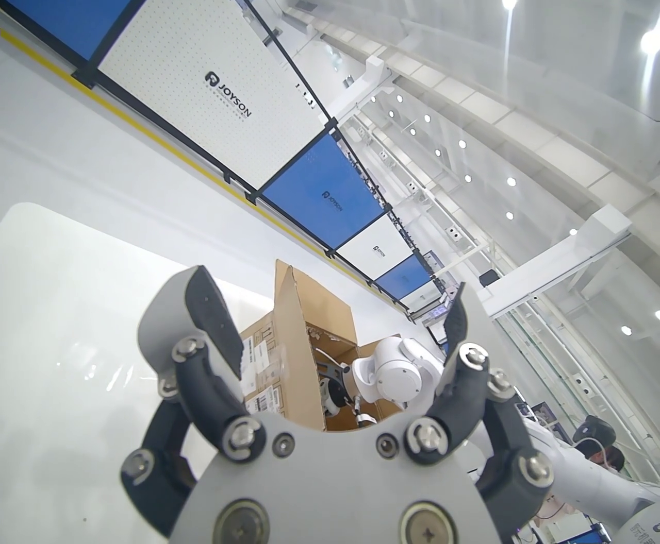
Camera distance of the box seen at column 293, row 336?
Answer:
about 0.33 metres
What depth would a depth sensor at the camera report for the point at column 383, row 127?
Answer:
about 6.75 metres
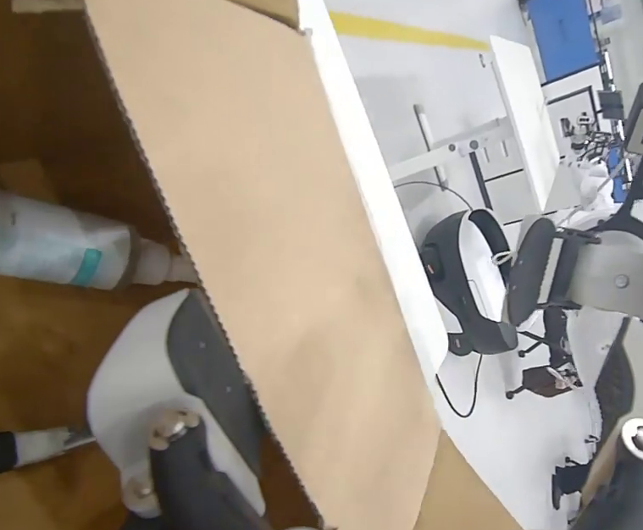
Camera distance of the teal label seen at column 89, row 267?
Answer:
about 0.23 metres
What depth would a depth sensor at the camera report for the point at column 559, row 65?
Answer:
about 5.16 metres
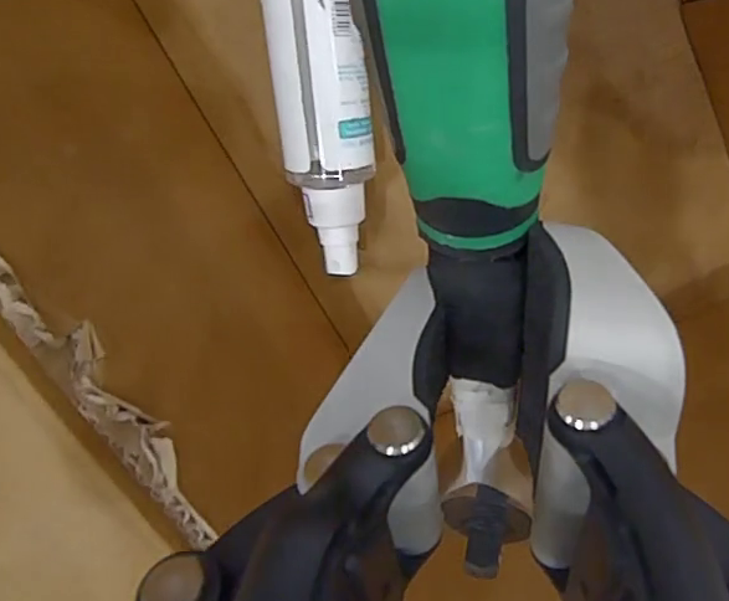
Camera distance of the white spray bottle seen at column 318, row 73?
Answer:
about 0.25 metres
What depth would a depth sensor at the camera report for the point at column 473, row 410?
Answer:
about 0.12 metres
